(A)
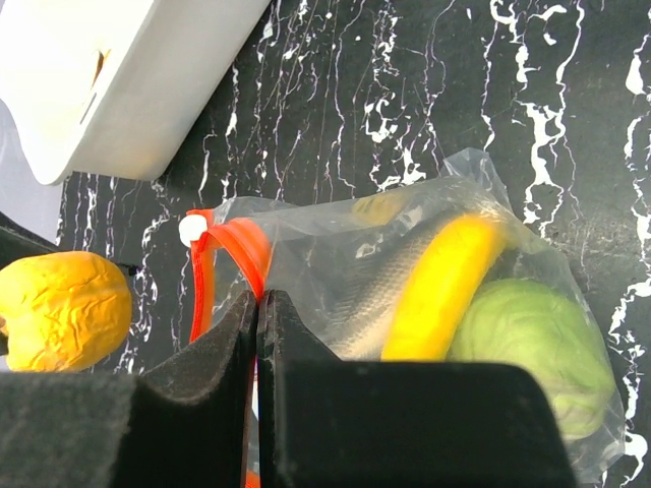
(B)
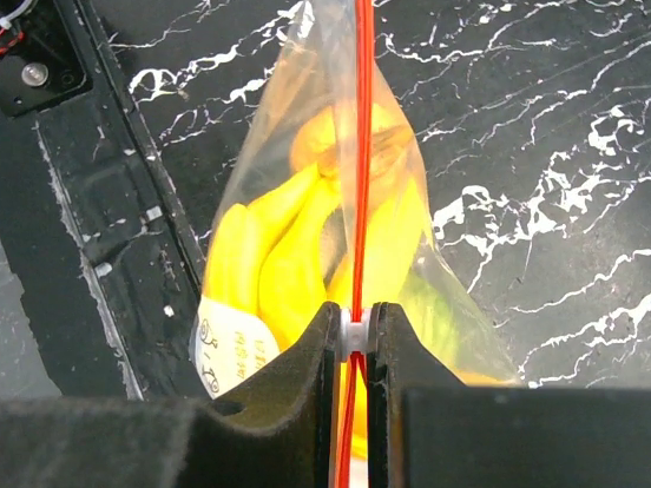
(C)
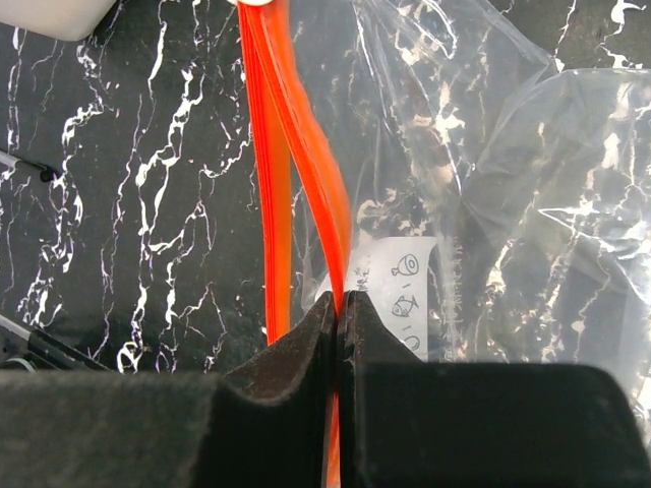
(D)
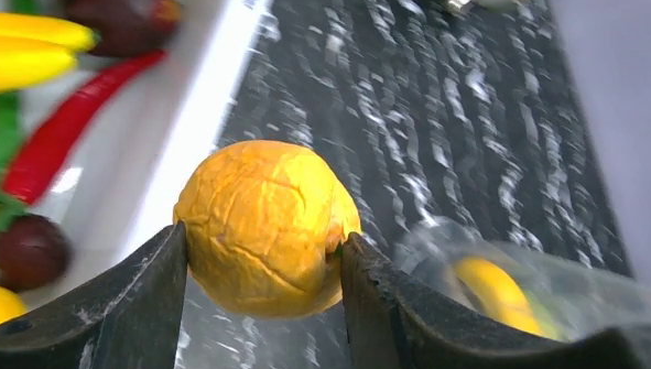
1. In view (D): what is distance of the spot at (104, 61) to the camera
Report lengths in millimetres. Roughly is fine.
roughly 360 mm
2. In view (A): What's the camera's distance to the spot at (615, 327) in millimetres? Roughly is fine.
roughly 301 mm
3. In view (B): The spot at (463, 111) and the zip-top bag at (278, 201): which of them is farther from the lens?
the spot at (463, 111)
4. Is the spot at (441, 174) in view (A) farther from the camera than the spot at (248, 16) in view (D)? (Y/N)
Y
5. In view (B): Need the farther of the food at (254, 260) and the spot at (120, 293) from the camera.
the spot at (120, 293)
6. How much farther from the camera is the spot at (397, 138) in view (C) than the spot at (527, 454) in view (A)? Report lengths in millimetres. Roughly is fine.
259 mm
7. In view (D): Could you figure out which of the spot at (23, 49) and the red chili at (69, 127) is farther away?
the red chili at (69, 127)
